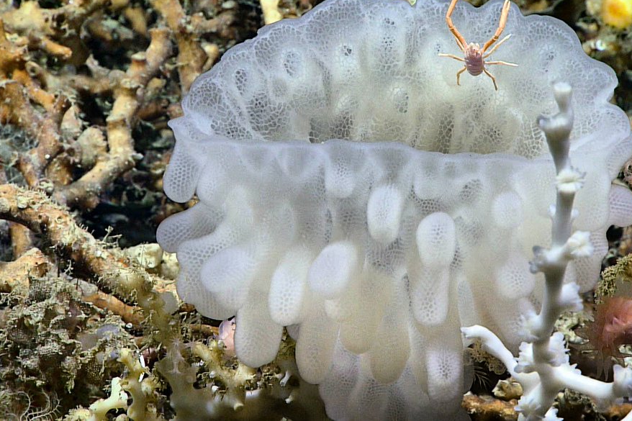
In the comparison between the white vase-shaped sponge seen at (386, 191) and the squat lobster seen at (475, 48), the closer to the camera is the white vase-shaped sponge.
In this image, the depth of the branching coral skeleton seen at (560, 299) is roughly 331 mm.
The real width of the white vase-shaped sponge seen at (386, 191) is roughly 220 mm.
